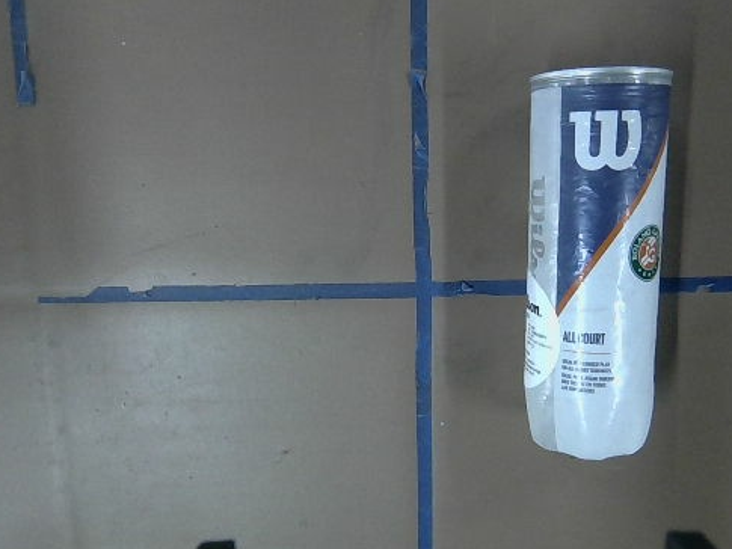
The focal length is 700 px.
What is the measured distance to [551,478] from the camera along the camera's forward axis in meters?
0.46

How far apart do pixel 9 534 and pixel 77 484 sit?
6.4cm

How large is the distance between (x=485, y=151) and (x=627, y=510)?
0.26 m

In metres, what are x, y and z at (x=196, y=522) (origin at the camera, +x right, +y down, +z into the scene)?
(-0.115, 0.170, 0.478)

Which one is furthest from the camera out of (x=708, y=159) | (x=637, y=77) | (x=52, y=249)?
(x=52, y=249)

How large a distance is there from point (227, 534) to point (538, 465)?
0.22 m

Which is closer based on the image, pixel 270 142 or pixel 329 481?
pixel 270 142

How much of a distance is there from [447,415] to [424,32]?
0.24 m

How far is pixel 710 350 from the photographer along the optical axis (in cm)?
43.8

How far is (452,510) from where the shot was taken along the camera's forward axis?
465 mm

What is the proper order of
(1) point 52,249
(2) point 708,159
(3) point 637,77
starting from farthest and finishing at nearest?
(1) point 52,249
(2) point 708,159
(3) point 637,77

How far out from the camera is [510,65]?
0.42m

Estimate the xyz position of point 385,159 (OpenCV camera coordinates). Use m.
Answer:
(0.012, -0.071, 0.433)

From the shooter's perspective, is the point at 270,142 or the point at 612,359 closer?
the point at 612,359

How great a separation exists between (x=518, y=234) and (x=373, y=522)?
217mm

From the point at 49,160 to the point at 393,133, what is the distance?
21.5 centimetres

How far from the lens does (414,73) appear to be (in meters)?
0.42

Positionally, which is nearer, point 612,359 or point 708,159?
point 612,359

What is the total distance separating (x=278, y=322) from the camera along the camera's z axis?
1.487ft

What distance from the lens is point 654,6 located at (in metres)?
0.41

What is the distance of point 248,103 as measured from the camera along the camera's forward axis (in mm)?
434

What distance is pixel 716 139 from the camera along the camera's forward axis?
418 mm

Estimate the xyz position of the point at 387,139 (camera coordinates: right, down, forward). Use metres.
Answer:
(0.013, -0.083, 0.431)
